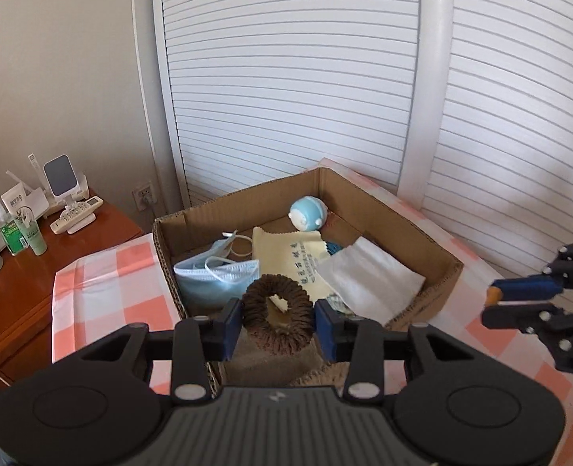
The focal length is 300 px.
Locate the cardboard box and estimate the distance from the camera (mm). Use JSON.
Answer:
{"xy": [445, 262], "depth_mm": 275}

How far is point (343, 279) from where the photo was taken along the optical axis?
0.286 meters

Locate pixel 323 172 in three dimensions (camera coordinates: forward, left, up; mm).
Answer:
(426, -55, 89)

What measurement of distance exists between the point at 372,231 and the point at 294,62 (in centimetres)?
38.5

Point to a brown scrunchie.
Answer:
(277, 318)

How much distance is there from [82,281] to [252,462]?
0.407 metres

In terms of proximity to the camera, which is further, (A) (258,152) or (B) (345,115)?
(A) (258,152)

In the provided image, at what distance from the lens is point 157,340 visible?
0.089 metres

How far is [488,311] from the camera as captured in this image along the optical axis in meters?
0.156

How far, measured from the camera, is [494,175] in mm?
378

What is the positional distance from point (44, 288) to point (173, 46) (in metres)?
0.714

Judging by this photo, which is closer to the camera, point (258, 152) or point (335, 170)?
point (335, 170)

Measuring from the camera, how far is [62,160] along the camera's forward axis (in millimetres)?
482

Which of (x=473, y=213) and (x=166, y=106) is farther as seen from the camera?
(x=166, y=106)

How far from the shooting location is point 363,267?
0.320m

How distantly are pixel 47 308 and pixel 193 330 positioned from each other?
48.1cm

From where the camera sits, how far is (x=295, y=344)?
0.136m

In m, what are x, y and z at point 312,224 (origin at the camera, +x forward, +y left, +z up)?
(0.376, -0.033, 0.011)

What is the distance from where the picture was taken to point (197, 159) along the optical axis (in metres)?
0.894

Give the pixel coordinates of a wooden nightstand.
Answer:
[23,286]
